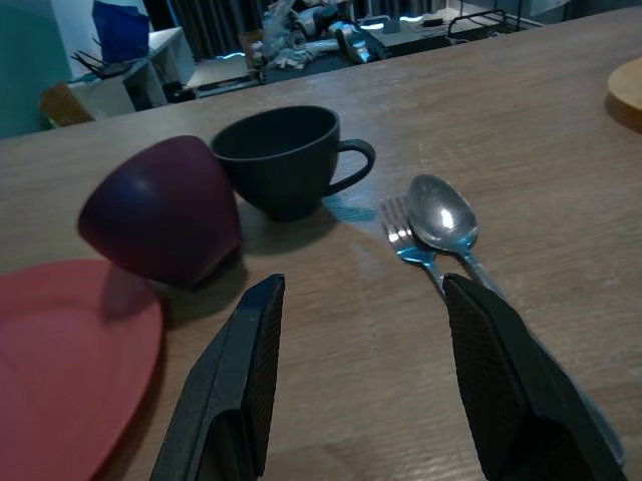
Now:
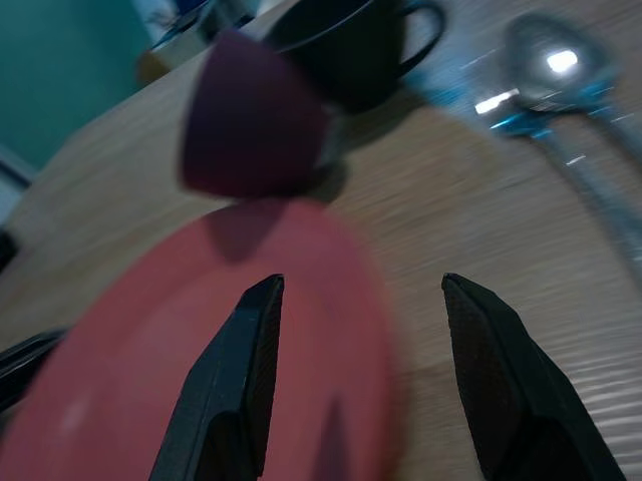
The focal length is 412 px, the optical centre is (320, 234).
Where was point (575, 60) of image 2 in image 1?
[455, 217]
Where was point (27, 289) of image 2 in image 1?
out of view
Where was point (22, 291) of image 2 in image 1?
out of view
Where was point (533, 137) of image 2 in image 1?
[424, 265]
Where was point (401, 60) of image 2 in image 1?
[331, 182]
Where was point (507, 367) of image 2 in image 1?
on the gripper
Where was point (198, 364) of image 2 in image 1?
on the gripper
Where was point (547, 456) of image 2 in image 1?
on the gripper
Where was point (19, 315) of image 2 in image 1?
out of view
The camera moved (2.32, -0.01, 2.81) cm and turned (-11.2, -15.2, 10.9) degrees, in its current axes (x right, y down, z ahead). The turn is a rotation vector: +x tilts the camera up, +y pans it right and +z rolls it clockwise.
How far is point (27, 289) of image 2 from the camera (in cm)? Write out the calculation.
In image 1: out of view, so can't triangulate
Depth by eye: about 36.9 cm
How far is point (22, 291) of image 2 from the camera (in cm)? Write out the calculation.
In image 1: out of view, so can't triangulate
Depth by eye: about 37.1 cm
